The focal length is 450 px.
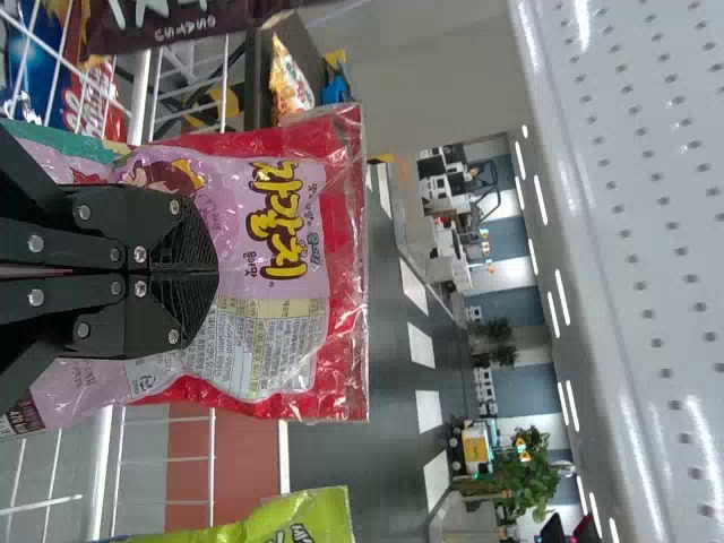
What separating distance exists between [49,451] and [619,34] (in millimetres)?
474

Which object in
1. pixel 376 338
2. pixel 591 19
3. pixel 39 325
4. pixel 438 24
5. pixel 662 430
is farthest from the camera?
pixel 376 338

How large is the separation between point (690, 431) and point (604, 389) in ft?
0.137

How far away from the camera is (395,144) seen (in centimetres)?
227.6

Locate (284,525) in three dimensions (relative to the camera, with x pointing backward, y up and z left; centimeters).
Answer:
(-25.7, -14.9, 4.8)

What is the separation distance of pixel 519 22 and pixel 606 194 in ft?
0.484

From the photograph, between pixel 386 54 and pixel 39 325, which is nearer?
pixel 39 325

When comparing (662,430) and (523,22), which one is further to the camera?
(523,22)

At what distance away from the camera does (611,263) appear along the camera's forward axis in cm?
25.5

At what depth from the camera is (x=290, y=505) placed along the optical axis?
265mm

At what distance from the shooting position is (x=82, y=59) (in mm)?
371

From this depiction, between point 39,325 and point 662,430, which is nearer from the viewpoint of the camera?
point 39,325

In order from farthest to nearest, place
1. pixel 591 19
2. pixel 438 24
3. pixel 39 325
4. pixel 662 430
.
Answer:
1. pixel 438 24
2. pixel 591 19
3. pixel 662 430
4. pixel 39 325

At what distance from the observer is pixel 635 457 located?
226 millimetres

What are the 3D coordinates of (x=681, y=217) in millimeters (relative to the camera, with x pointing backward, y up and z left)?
(-252, 29, -179)

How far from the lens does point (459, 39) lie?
1755mm

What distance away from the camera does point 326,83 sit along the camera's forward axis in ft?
5.426

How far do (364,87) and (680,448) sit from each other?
6.443 feet

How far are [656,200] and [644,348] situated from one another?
8.8 centimetres

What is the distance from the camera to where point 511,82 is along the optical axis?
193.5 cm

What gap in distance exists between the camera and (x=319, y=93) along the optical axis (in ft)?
5.092

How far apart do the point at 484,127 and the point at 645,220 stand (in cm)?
206.2

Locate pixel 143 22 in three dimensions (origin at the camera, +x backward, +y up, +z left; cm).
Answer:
(-36.3, 20.4, 18.4)
